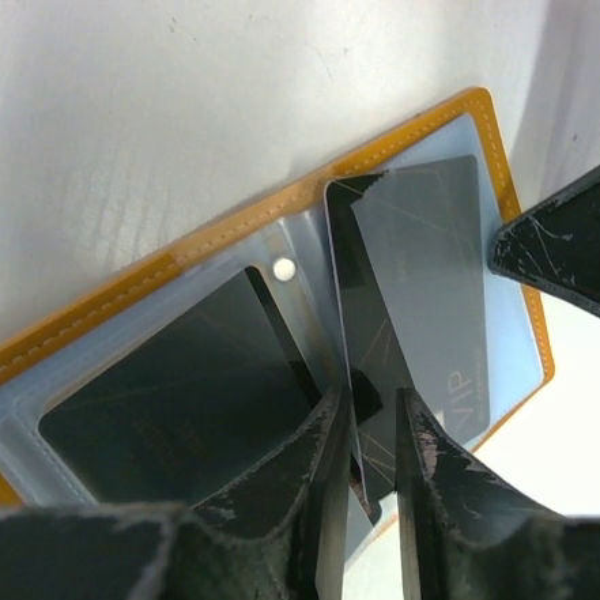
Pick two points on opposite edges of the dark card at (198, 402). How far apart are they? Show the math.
Physical span ≈ 5.3 cm
Edge pixels: (85, 485), (289, 337)
Span in pixels = √((289 - 85)² + (485 - 337)²) = 252 px
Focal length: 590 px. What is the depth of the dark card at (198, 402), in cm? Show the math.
Depth = focal length · physical span / span in pixels = 590 · 5.3 / 252 = 12.4 cm
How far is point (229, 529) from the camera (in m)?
0.067
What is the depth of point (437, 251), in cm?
16.3
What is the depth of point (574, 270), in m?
0.158
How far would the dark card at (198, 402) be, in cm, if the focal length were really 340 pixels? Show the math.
Depth = focal length · physical span / span in pixels = 340 · 5.3 / 252 = 7.2 cm
